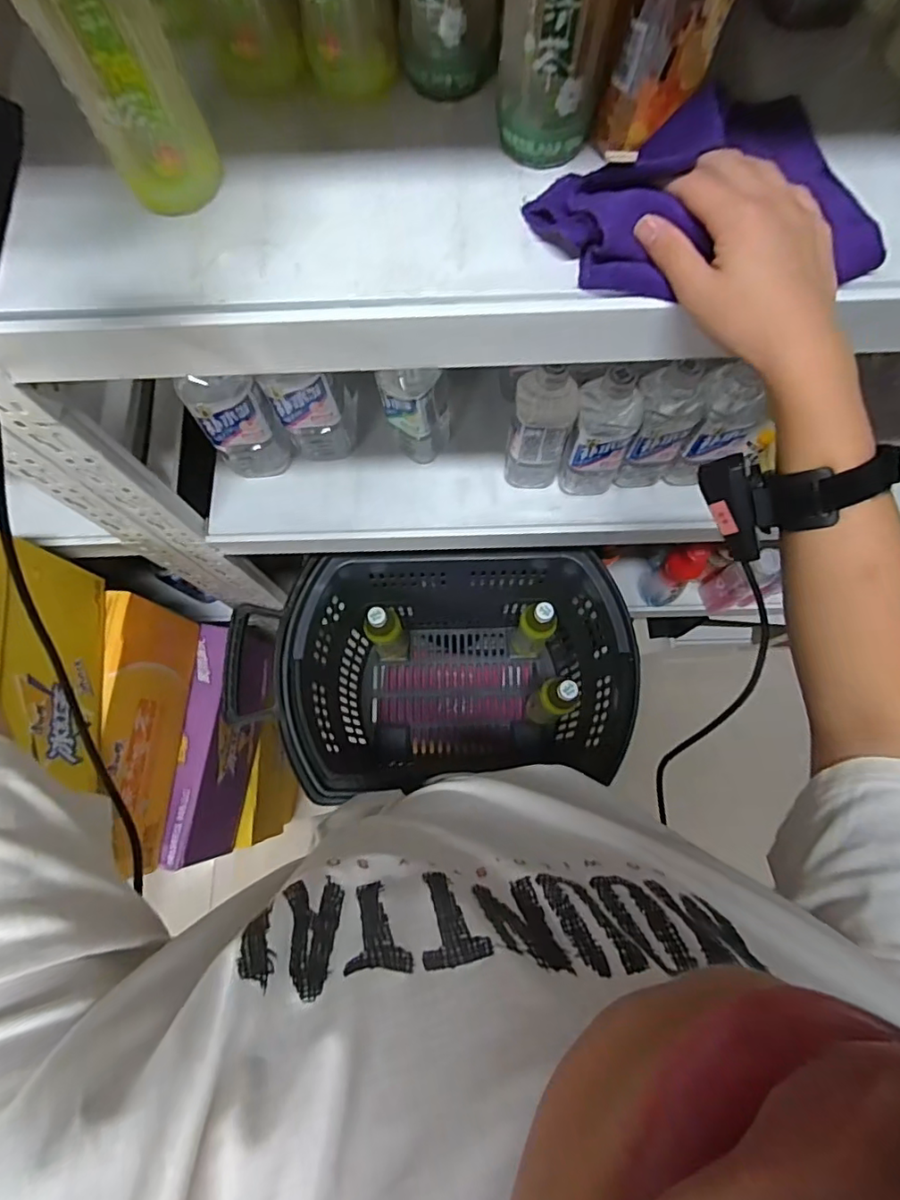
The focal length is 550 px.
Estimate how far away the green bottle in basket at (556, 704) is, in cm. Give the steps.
Endpoints: (527, 701), (579, 701)
True size ≈ 9.1 cm
Size in the image = 579 - 527 = 52 px
Depth = focal length · true size / size in the image = 550 · 9.1 / 52 = 96.2 cm
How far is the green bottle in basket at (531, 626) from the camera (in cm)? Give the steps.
Endpoints: (544, 601), (525, 657)
True size ≈ 10.9 cm
Size in the image = √((544 - 525)² + (657 - 601)²) = 59 px
Depth = focal length · true size / size in the image = 550 · 10.9 / 59 = 101.6 cm
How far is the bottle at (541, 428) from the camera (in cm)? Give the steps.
Endpoints: (551, 366), (534, 490)
True size ≈ 14.2 cm
Size in the image = √((551 - 534)² + (490 - 366)²) = 125 px
Depth = focal length · true size / size in the image = 550 · 14.2 / 125 = 62.5 cm
